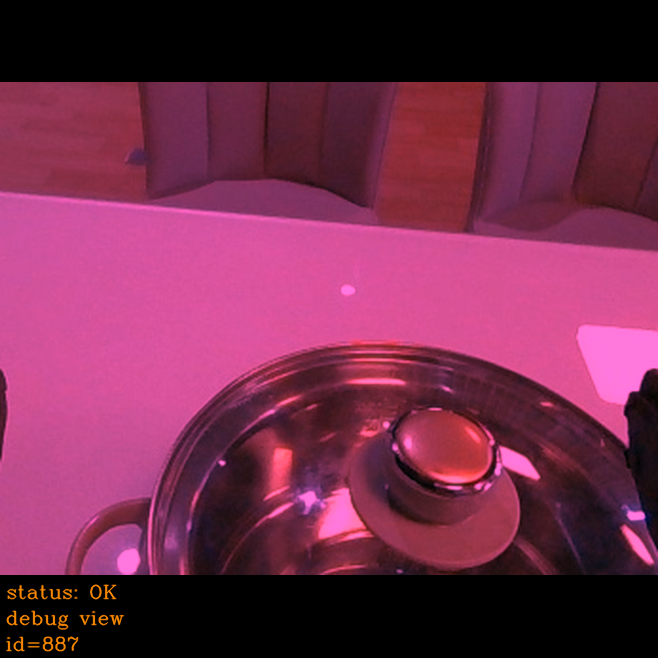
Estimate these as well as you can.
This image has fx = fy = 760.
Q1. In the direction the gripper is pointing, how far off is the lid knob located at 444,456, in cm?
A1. approximately 13.3 cm

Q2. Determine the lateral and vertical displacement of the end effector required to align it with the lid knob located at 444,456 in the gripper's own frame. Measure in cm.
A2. 7.0 cm right, 15.5 cm down

